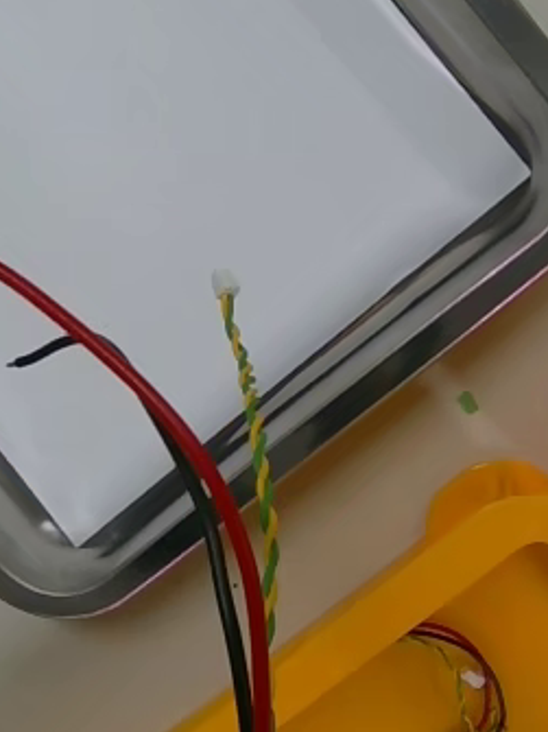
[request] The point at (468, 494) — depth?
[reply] Depth: 29.8 cm.
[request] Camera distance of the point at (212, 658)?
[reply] Approximately 33.1 cm.
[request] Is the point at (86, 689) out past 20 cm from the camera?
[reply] yes
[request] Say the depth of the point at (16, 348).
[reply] 31.7 cm.
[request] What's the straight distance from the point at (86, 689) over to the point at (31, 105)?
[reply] It's about 22.3 cm.
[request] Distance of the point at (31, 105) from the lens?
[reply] Close to 30.3 cm.
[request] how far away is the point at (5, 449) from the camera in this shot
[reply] 32.3 cm from the camera.
